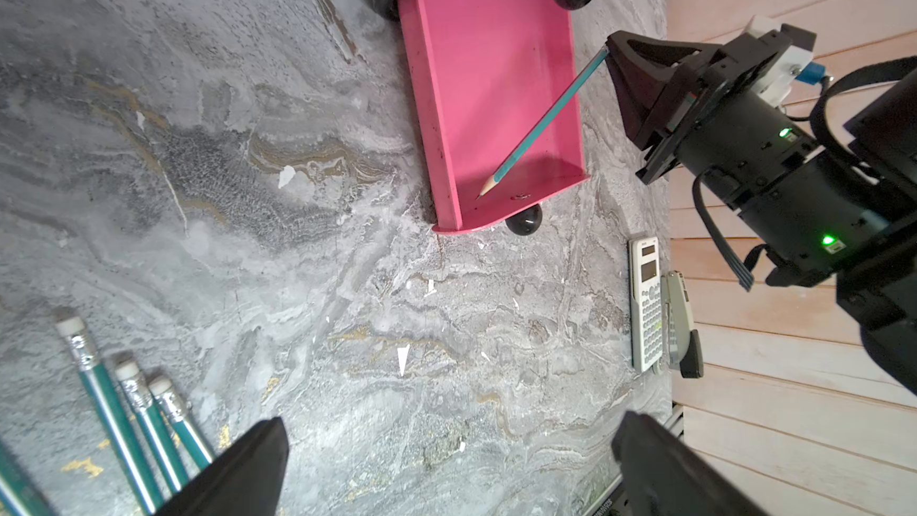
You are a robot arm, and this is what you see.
Question: How far does the camera sit from the teal pencil, in cm?
Answer: approx. 25.5 cm

Question: Horizontally speaking, is the teal pencil right of the tool tip?
Answer: yep

